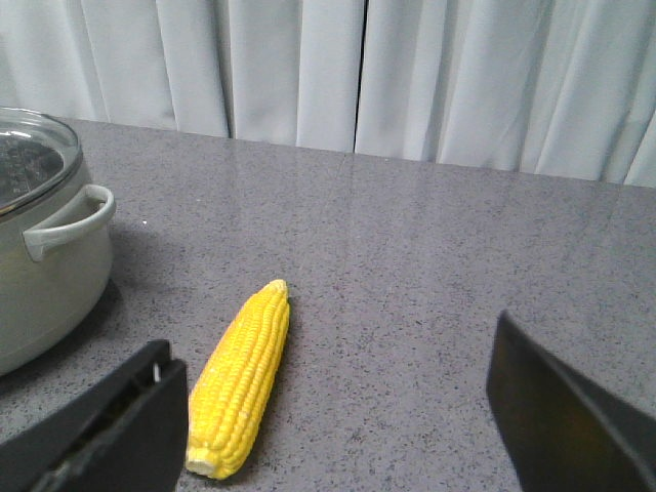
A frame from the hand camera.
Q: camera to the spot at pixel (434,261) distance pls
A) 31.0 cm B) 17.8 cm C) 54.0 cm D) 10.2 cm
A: C
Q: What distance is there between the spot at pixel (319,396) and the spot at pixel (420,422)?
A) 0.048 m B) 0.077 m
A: B
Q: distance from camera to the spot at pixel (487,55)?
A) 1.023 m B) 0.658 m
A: B
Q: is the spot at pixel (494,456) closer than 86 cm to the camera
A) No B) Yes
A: B
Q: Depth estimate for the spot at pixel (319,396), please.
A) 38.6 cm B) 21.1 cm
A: A
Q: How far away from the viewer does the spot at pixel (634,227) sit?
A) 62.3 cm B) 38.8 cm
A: A
